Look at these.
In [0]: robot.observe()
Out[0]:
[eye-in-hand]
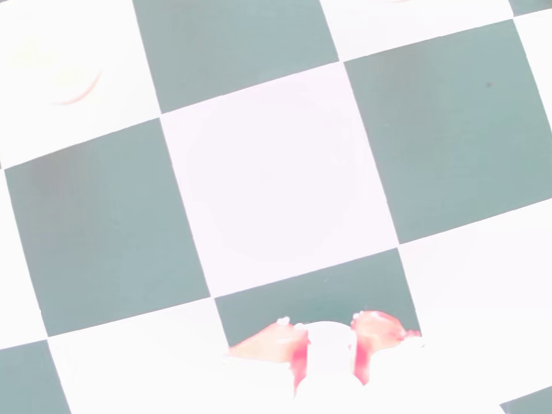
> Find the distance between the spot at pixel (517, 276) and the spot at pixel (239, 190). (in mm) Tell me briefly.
That's roughly 57 mm.
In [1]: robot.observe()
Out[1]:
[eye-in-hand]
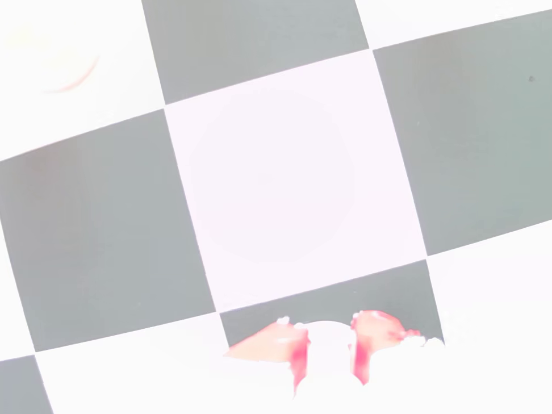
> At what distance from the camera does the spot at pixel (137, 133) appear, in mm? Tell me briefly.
It's 123 mm away.
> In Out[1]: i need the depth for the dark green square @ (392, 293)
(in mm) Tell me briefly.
Depth: 120 mm.
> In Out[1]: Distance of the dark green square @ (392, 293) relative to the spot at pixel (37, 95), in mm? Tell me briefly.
approx 74 mm
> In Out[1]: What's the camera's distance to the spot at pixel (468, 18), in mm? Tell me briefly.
Depth: 118 mm.
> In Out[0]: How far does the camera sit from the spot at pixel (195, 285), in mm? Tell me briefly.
Close to 136 mm.
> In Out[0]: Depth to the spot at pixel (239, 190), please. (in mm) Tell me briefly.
Roughly 136 mm from the viewpoint.
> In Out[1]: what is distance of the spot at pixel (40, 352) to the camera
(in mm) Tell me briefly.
125 mm.
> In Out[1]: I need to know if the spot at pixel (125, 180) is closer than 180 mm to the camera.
yep
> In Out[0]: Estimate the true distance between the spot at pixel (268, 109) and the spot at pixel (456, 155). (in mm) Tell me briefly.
Roughly 38 mm in a straight line.
